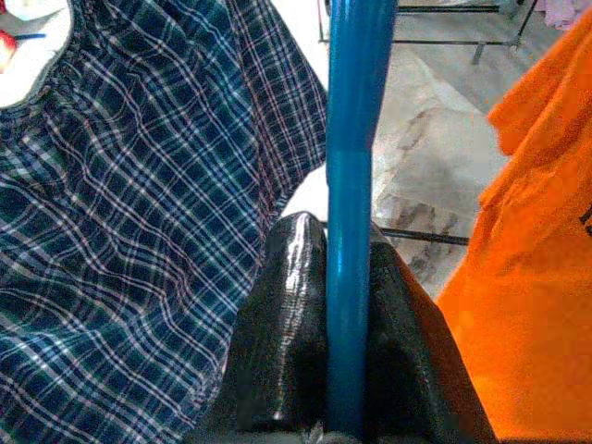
Tell me the distance between the blue bar at (x=350, y=140) and the spot at (x=452, y=139).

That's roughly 1018 millimeters.

What's the camera's distance to the blue bar at (x=350, y=140)?

It's about 61 millimeters away.

Estimate depth: the spot at (x=175, y=236).

289 millimeters or so.

Could you estimate how far the spot at (x=80, y=363) is from the camera?

228 millimeters.

